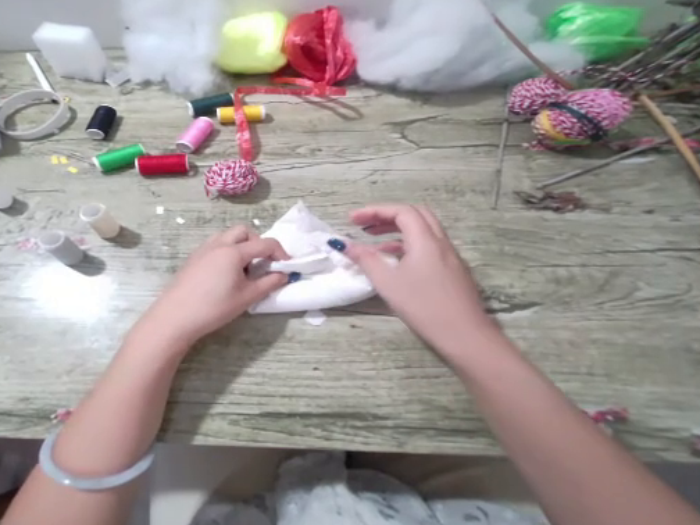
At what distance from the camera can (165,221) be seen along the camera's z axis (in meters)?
0.387

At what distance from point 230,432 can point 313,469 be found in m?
0.212

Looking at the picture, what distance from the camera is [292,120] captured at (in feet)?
1.566

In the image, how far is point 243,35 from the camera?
1.467ft

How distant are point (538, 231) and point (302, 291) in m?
0.239

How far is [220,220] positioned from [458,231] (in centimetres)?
22.0

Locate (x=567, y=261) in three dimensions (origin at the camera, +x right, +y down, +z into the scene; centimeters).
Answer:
(17.8, -0.5, 45.7)

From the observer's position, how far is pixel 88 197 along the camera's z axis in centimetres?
38.0

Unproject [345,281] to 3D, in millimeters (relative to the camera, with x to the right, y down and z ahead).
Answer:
(-6, 19, 363)

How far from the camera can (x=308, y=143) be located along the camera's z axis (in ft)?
1.529

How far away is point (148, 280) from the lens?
361mm

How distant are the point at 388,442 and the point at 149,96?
1.652 ft

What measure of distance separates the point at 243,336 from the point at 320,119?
32.5 cm

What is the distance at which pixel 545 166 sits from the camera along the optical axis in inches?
20.03

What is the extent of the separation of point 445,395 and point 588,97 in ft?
1.228

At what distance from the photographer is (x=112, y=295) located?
1.140 ft

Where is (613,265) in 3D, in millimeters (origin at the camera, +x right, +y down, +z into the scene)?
(215, -2, 466)

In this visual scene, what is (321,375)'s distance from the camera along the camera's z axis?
0.361 metres
